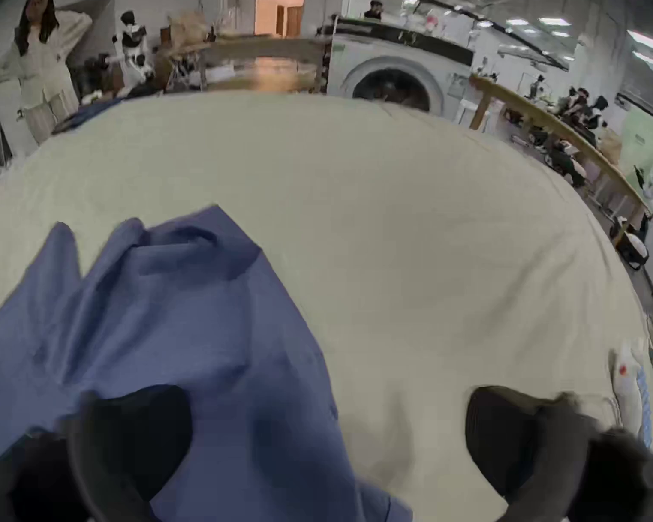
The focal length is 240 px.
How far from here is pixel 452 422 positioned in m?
0.117

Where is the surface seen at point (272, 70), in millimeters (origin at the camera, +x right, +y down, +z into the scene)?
(-334, -1174, 1188)

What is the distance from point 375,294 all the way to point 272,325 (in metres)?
0.084

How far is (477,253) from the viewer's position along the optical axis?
0.679 ft

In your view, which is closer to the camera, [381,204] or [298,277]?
[298,277]

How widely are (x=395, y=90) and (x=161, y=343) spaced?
1150 millimetres

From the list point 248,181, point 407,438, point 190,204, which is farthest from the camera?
point 248,181

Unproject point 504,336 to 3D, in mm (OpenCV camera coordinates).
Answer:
(143, 60, 156)

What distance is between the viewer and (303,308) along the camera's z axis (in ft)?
0.517

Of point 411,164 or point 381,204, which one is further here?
point 411,164

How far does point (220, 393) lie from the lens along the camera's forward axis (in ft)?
0.492

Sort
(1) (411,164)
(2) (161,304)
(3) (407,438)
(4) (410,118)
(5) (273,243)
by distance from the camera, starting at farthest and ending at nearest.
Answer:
(4) (410,118), (1) (411,164), (5) (273,243), (2) (161,304), (3) (407,438)

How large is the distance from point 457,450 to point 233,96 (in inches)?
26.12

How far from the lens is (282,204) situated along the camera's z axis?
0.711 ft

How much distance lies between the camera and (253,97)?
0.434 m

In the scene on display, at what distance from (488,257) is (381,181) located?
0.139 metres

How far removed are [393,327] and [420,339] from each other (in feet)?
0.068

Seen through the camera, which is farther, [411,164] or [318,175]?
[411,164]

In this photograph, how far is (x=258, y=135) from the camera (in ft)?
1.003

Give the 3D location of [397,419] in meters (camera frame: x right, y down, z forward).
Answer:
(0.041, 0.092, 0.119)

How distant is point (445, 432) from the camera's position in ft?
0.373

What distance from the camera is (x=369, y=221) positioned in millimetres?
214

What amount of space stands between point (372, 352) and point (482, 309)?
0.103m
